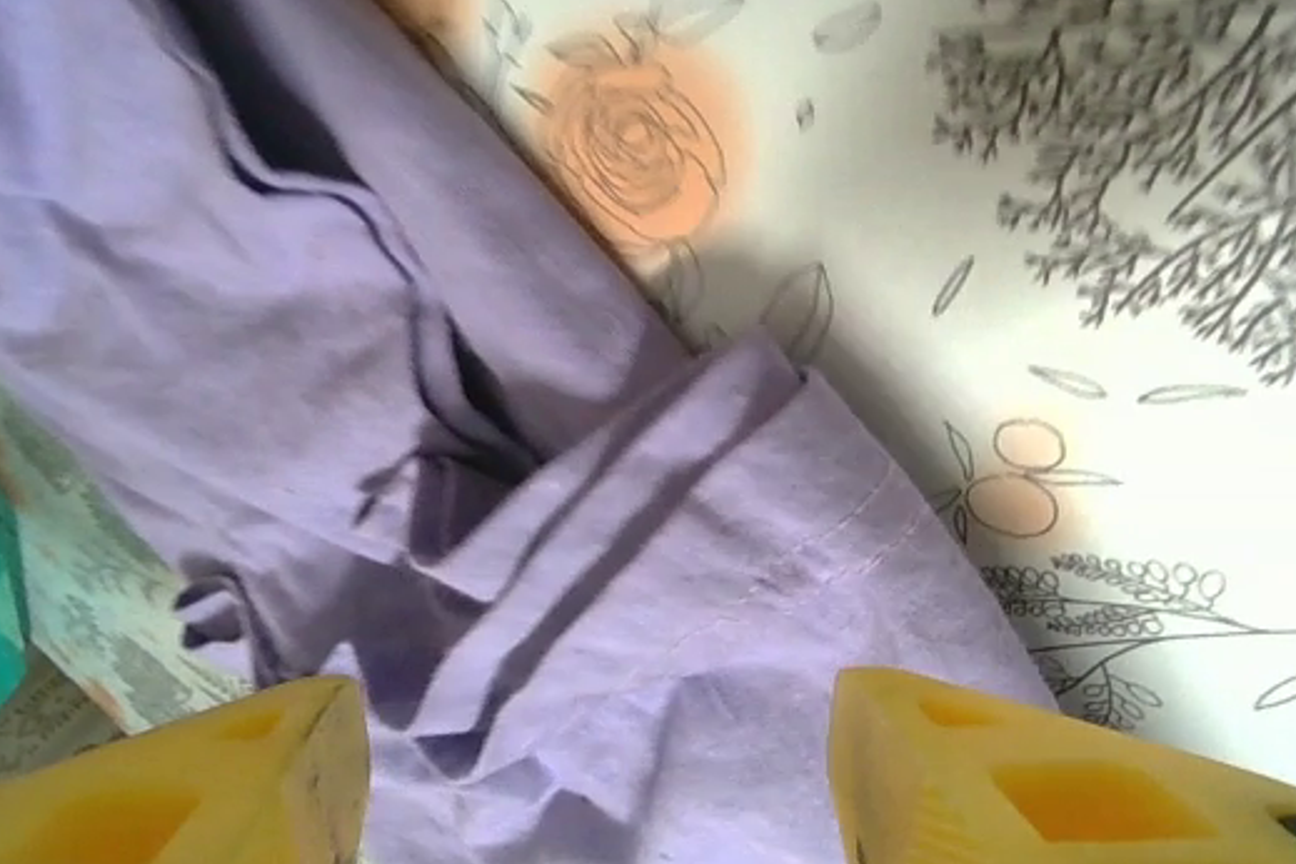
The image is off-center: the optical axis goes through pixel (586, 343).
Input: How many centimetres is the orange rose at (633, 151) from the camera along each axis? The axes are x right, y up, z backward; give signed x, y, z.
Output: (0.6, 2.5, -12.6)
